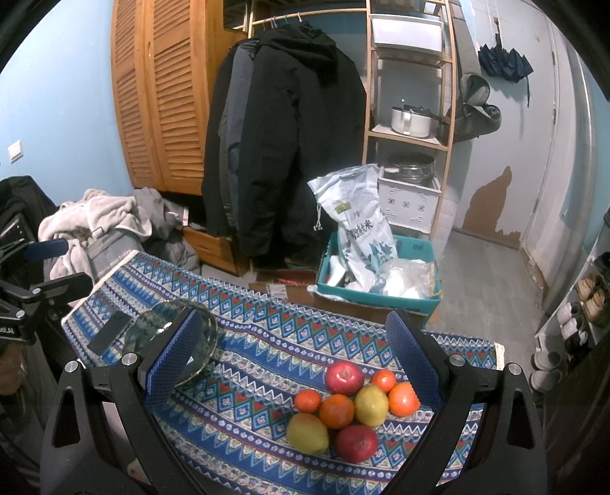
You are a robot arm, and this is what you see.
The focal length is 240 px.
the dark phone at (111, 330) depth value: 0.454 m
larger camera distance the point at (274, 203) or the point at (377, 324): the point at (274, 203)
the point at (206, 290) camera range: 0.580 m
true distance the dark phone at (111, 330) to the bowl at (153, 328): 0.139 m
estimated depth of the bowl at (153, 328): 0.485 m
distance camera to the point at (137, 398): 0.049 m
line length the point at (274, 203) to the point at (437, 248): 0.932 m
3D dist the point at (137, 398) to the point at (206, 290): 0.567 m
